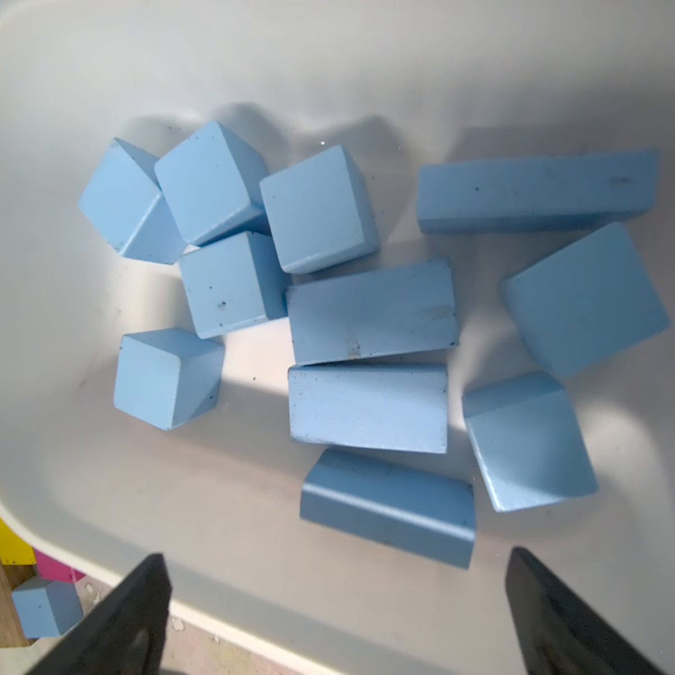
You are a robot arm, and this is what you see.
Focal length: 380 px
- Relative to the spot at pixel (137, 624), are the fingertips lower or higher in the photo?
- Higher
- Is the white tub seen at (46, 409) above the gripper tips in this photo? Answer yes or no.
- Yes
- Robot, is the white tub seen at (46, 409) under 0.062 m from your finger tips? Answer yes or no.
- No
